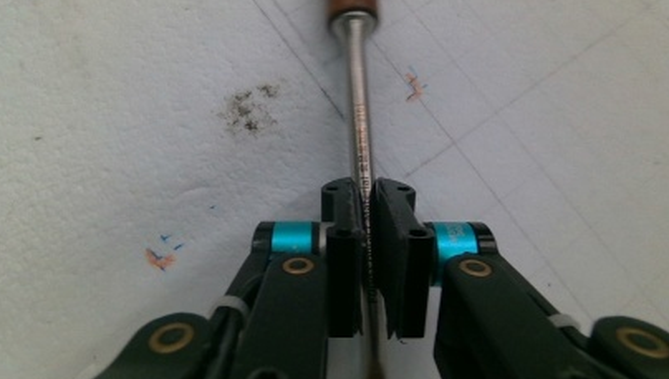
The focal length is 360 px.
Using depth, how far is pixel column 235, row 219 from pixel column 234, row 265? 0.6in
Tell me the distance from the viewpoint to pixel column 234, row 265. 4.3in
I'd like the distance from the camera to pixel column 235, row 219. 4.4in
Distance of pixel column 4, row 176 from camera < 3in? no
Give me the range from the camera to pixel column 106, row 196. 4.4in
